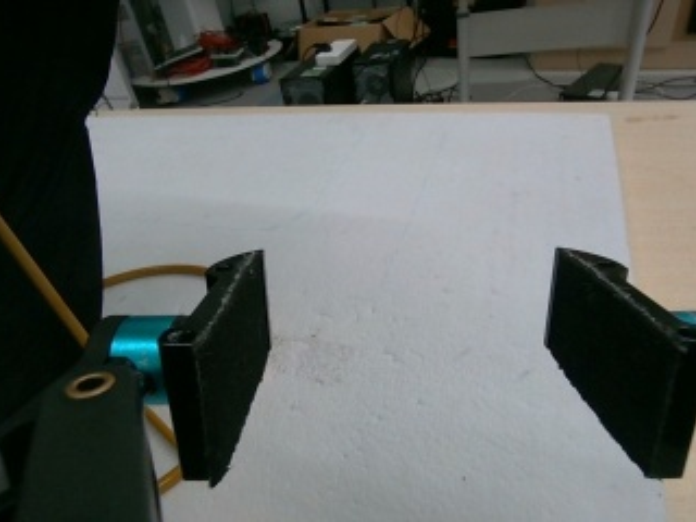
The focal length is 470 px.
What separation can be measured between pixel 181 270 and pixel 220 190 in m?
0.101

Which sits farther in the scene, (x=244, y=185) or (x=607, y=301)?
(x=244, y=185)

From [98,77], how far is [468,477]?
22.1cm

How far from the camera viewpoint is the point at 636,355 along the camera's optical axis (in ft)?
0.243

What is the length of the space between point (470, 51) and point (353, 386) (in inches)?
69.90

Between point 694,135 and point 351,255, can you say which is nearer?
point 351,255

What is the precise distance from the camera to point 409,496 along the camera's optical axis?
6.30 inches

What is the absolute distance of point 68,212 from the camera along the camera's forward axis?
0.678 feet

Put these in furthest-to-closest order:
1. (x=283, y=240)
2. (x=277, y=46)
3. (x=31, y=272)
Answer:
(x=277, y=46), (x=283, y=240), (x=31, y=272)

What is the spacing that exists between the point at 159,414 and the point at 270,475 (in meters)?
0.061

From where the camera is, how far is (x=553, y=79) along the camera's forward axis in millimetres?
2413

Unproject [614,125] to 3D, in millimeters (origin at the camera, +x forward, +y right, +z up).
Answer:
(370, 213, 109)

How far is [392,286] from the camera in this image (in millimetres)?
247

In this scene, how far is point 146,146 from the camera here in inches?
18.04

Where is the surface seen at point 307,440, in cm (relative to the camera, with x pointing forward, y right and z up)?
(18.4, -1.6, -7.0)

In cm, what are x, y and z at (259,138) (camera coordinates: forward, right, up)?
(43.5, -8.0, 11.3)

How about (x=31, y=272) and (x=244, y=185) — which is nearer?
(x=31, y=272)

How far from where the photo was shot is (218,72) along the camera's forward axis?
2.714m

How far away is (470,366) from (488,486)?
0.052 metres

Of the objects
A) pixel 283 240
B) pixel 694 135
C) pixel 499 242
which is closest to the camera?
pixel 499 242

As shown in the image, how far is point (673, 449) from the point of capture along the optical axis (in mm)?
69

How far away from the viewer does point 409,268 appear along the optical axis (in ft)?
0.843

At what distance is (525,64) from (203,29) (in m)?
1.986
